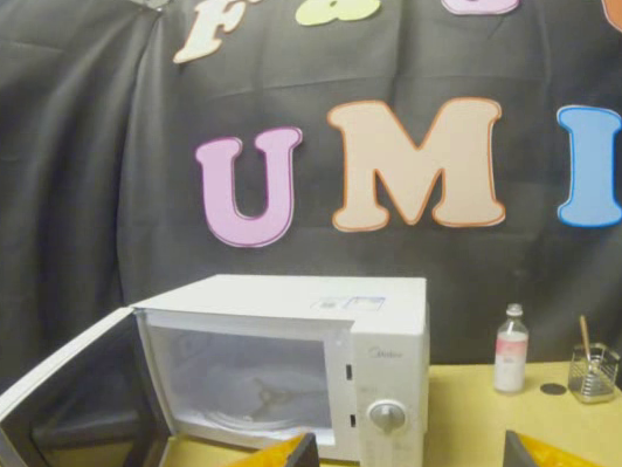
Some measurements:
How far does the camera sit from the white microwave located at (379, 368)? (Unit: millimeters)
333 mm
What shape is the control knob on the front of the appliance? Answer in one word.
Round
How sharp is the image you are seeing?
Slightly soft and grainy
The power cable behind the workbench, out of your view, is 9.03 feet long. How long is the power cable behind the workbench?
The power cable is 9.03 feet long.
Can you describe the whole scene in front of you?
A white microwave with its door open sits on a yellowish tabletop, with a bottle and a small wire-like holder to its right. Behind them hangs a dark cloth decorated with large colorful letters. Orange-tipped gripper fingers show at the bottom edge.
